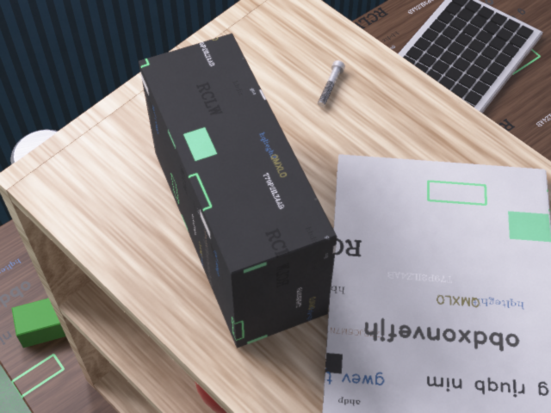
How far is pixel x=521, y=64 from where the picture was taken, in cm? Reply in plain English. It's 116.2 centimeters away.
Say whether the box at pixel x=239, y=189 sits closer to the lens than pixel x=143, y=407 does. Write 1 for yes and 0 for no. 1
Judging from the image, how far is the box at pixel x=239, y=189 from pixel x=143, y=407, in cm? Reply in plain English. Estimated: 46.8 centimeters.
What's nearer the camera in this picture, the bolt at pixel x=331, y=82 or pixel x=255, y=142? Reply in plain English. That's pixel x=255, y=142.
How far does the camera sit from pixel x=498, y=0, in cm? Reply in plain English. I'd estimate 122.1 centimeters.
